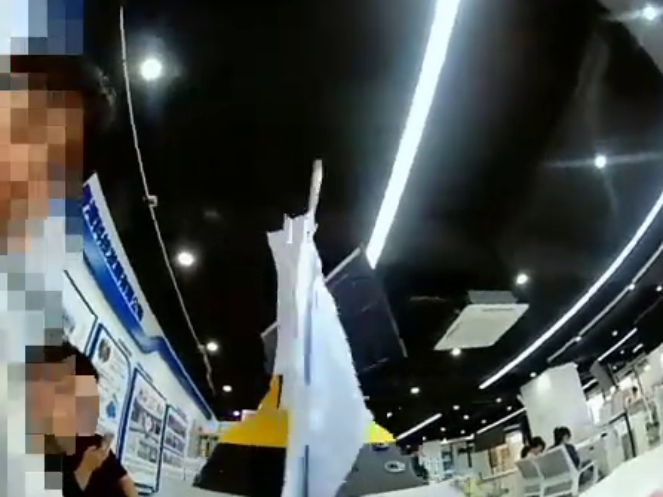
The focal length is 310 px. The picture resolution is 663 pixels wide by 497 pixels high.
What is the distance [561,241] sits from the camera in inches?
108.08

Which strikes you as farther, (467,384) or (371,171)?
(467,384)

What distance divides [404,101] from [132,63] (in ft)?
5.67

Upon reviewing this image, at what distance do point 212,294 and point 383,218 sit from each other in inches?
73.66

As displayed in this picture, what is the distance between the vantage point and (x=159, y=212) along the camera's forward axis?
2226 millimetres

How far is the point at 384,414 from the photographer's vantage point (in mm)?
4731

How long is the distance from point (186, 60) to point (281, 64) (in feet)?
1.89

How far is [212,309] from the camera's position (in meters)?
3.11

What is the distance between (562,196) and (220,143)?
299.8cm

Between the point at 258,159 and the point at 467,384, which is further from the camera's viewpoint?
the point at 467,384

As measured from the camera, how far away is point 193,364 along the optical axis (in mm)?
3706

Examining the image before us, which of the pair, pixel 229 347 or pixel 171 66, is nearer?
pixel 171 66

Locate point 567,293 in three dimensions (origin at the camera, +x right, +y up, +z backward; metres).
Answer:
(3.266, -0.531, -3.352)

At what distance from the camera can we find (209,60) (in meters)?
1.49

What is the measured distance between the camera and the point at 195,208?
224.5cm

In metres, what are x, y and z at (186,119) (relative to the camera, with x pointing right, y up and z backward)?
(-0.921, 0.860, -1.746)

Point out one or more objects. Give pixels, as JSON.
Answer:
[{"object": "white papers", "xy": [307, 371]}]

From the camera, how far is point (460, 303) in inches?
121.96
